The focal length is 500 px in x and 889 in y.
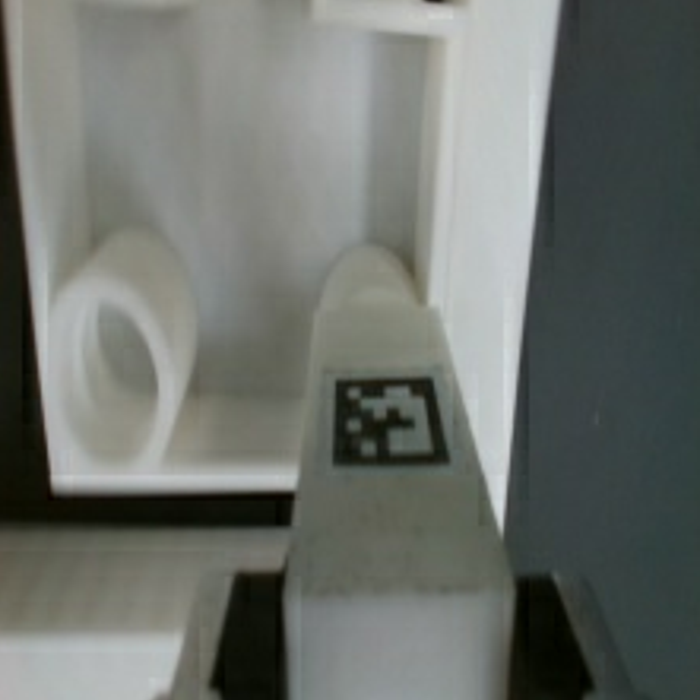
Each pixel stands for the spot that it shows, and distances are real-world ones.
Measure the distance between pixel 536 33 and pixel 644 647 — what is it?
149 millimetres

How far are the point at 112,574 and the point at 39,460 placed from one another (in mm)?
31

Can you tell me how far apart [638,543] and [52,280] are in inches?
7.66

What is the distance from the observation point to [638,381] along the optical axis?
0.552ft

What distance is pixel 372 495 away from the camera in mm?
76

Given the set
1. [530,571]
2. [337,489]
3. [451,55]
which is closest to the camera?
[337,489]

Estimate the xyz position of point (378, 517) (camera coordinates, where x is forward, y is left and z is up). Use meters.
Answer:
(0.073, -0.004, -0.014)

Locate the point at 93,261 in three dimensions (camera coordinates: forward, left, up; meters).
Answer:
(0.132, 0.067, 0.013)

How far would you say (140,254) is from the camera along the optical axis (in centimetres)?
14.0

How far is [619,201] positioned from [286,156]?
0.102 metres

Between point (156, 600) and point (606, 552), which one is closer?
point (156, 600)

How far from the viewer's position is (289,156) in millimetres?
146

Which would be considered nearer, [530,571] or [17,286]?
[17,286]

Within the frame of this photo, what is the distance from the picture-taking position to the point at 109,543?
170 millimetres

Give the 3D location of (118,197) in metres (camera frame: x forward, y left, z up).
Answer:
(0.146, 0.067, 0.025)

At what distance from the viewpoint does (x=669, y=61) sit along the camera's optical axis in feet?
0.480

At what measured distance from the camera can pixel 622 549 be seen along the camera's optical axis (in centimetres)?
18.2

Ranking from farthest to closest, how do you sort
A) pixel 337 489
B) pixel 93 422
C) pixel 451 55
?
pixel 93 422, pixel 451 55, pixel 337 489

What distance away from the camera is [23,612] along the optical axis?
0.515 ft

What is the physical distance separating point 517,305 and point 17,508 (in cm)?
16.2

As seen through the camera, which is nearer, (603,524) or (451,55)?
(451,55)

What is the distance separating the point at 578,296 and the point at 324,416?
10.8 cm

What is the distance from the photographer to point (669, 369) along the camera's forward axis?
0.168m
